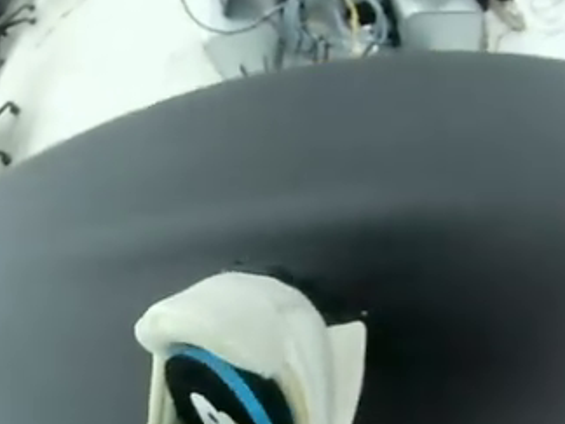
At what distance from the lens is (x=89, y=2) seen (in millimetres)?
1928

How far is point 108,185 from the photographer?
0.288m

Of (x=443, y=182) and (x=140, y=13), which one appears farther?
(x=140, y=13)

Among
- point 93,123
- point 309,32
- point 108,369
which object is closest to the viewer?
point 108,369

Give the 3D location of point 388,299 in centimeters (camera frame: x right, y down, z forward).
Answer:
(6.1, 4.7, 20.1)

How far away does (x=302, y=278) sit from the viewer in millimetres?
218

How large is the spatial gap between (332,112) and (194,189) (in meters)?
0.112

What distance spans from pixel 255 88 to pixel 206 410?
236 mm

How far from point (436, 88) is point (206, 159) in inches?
6.89

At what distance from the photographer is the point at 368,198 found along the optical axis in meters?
0.224

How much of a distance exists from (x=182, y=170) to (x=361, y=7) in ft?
3.002

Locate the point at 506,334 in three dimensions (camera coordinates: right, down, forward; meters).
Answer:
(0.132, 0.061, 0.176)

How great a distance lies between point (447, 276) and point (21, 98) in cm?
241.5

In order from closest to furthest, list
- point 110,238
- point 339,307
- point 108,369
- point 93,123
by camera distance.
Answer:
point 339,307, point 108,369, point 110,238, point 93,123

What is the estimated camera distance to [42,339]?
259 mm

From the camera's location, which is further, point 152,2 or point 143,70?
point 152,2

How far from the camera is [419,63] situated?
24.8cm

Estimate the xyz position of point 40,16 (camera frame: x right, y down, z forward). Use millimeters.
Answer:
(-1769, -1688, 2167)

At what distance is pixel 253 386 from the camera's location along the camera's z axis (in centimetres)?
10.0

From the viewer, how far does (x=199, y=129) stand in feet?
0.911

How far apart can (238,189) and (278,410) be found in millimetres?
171

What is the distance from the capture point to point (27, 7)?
7.340ft

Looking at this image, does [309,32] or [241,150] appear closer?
[241,150]
